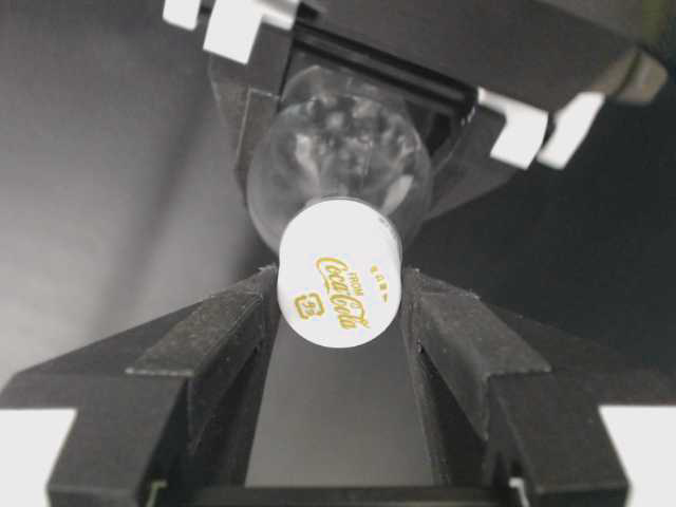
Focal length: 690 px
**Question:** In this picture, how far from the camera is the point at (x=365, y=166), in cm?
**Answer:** approx. 22.3 cm

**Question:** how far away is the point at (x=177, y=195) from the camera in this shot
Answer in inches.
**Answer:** approx. 14.4 in

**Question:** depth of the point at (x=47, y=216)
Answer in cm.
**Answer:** approx. 37.0 cm

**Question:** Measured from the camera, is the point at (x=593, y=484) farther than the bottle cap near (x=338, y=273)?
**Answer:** nope

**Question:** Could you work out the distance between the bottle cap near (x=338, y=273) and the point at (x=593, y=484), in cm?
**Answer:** approx. 9.2 cm

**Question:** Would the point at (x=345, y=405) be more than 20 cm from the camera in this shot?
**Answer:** yep

